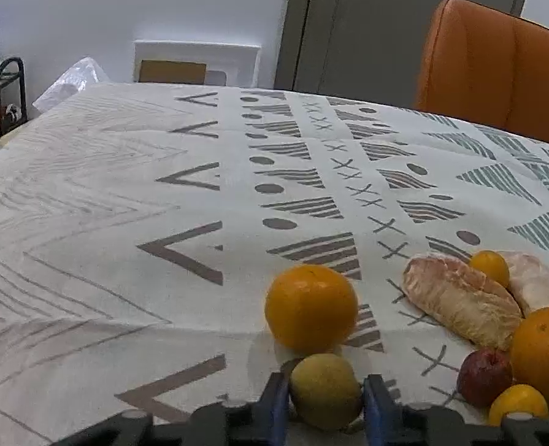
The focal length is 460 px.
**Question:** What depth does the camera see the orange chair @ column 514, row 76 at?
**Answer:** 74.9 centimetres.

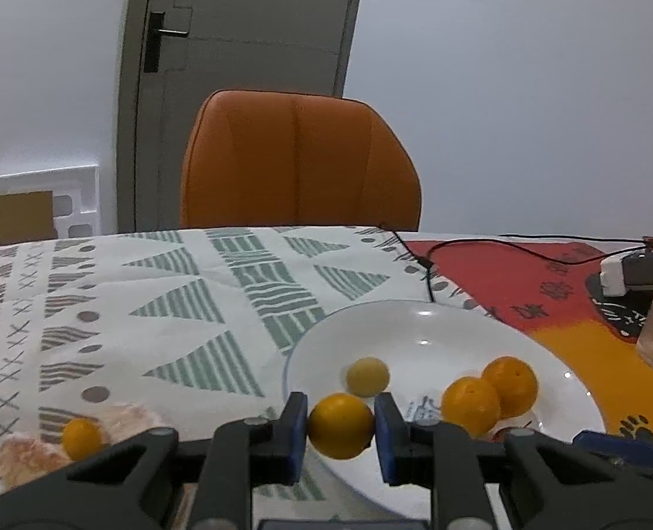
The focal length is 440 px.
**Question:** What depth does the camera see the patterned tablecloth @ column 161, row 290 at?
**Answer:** 36.3 centimetres.

